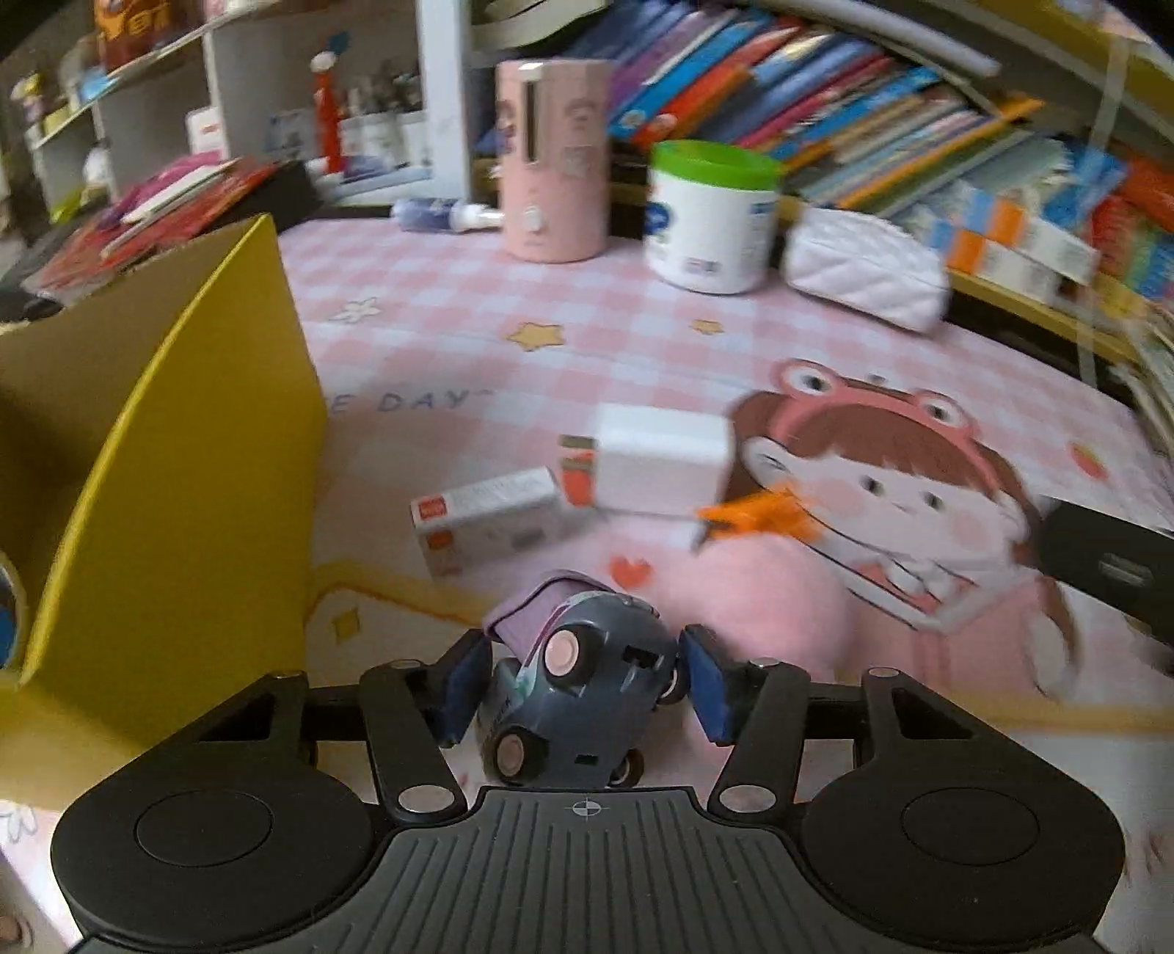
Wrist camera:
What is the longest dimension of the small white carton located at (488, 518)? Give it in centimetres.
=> About 5.6 cm.
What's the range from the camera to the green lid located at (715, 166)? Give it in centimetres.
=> Roughly 30.3 cm.
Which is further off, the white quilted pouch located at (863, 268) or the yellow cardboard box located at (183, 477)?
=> The more distant is the white quilted pouch.
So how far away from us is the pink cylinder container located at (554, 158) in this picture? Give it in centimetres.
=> Looks like 33.5 cm.
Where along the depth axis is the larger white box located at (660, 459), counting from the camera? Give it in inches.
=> The larger white box located at (660, 459) sits about 8.1 in away.
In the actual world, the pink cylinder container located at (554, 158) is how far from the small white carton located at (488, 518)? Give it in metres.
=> About 0.288 m apart.
